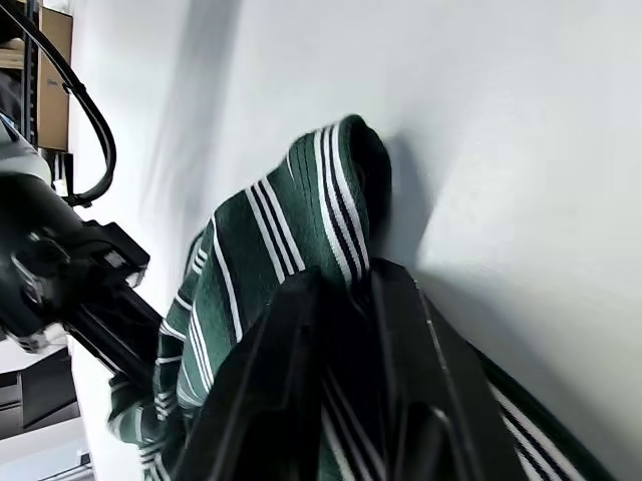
Let me know whether the point at [213, 231] is farther from the camera than 17cm.
no
If you measured from the camera, would the point at [125, 256] or the point at [471, 62] be closer?
the point at [471, 62]
Give me the depth of the point at [452, 116].
8.4cm
